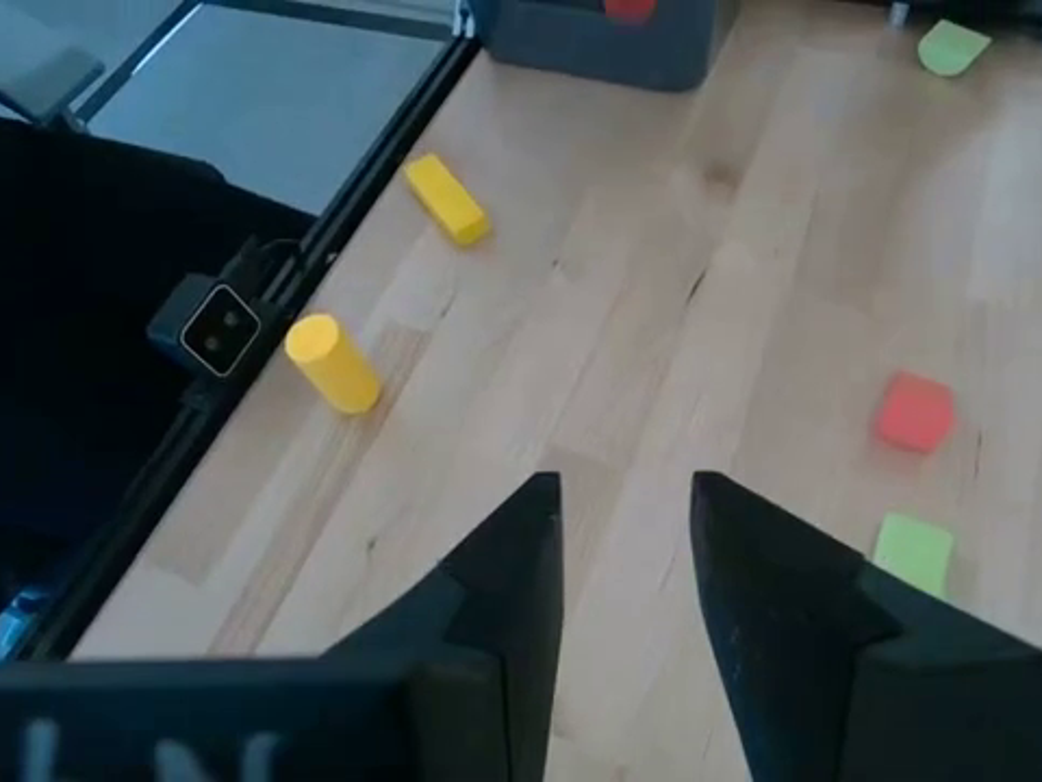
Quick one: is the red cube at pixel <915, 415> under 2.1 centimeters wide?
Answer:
no
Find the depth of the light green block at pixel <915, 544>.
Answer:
The distance from the camera to the light green block at pixel <915, 544> is 32.5 centimeters.
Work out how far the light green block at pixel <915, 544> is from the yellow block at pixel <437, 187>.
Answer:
Measured point to point, the light green block at pixel <915, 544> and the yellow block at pixel <437, 187> are 35.7 centimeters apart.
